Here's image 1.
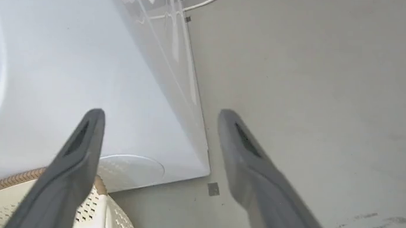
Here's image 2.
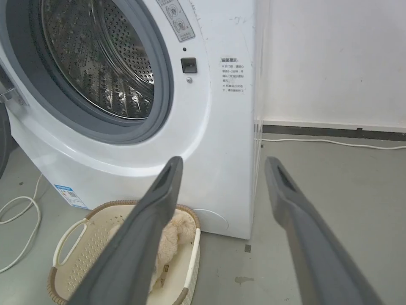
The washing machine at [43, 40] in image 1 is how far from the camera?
20.7 centimeters
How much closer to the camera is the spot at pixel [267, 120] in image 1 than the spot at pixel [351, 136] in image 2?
30.1 centimeters
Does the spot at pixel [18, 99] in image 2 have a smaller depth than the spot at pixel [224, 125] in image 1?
no
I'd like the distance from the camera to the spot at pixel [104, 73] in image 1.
24.5 centimeters
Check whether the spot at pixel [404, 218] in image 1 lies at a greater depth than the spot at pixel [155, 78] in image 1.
yes
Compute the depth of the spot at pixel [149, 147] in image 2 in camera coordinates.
44.9 centimeters
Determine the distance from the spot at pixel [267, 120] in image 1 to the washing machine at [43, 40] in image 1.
38.8 centimeters
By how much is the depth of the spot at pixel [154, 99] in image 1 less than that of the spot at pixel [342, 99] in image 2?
46.2 centimeters
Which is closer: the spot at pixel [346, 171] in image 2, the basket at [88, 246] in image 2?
the basket at [88, 246] in image 2
